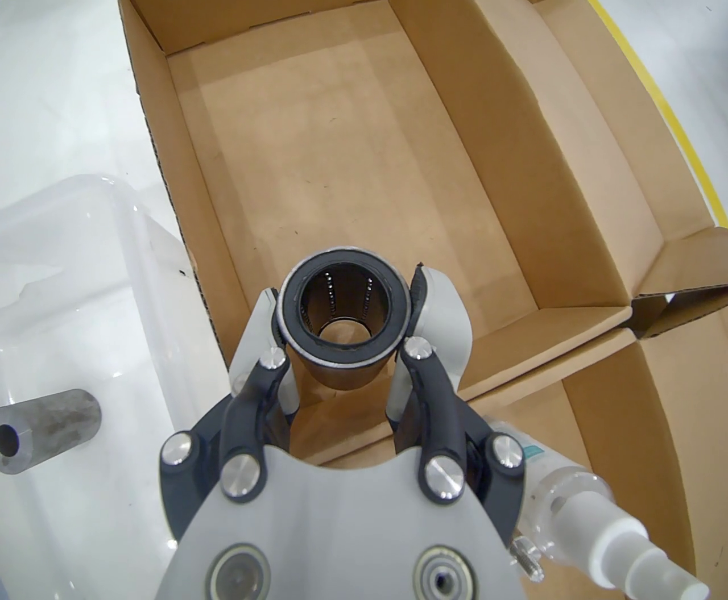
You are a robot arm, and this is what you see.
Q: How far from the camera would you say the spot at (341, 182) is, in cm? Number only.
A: 20.7
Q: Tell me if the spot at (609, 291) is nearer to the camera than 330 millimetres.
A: Yes
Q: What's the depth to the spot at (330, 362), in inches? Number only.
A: 3.8
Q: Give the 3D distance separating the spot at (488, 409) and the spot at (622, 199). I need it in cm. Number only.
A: 24.4
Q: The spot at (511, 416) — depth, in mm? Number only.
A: 194
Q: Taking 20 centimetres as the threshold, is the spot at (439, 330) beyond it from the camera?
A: No
